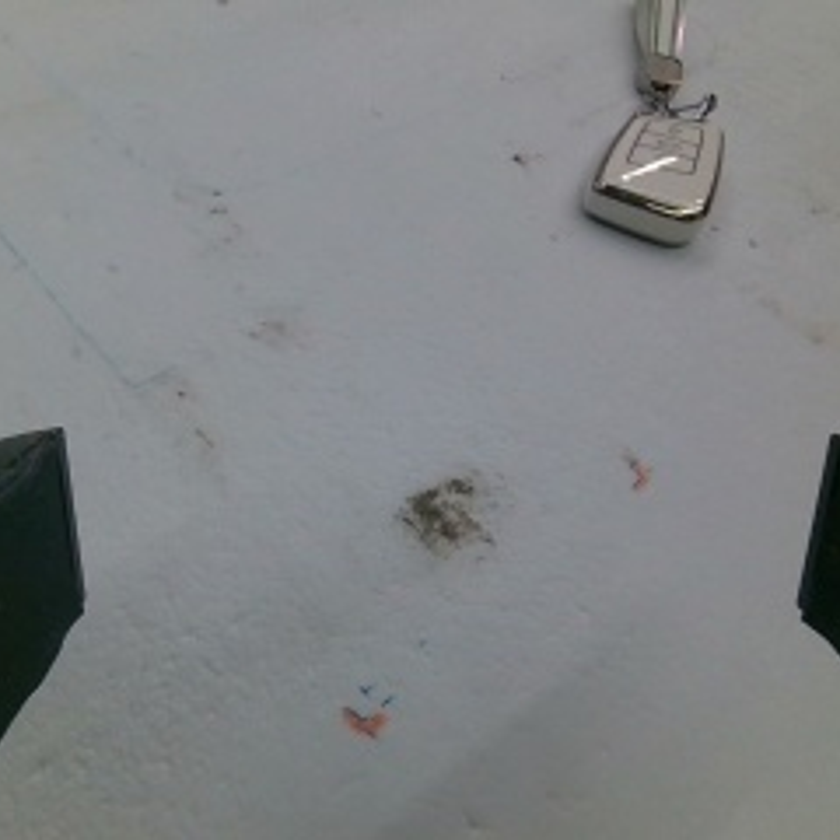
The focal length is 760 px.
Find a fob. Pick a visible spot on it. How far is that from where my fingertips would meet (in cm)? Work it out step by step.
Where the fingertips would meet: pixel (429, 470), depth ≈ 11.4 cm
Fob: pixel (649, 194), depth ≈ 25.6 cm
Ahead = object depth − fingertip depth = 25.6 − 11.4 = 14.2 cm
Right of the fingertips ≈ 8.7 cm
Down from the fingertips ≈ -8.4 cm
Straight-line distance = √(ahead² + right² + down²) = √(14.2² + 8.7² + (-8.4)²) = 18.7 cm
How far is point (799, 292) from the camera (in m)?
0.259
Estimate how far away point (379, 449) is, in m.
0.199
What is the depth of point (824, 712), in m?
0.170
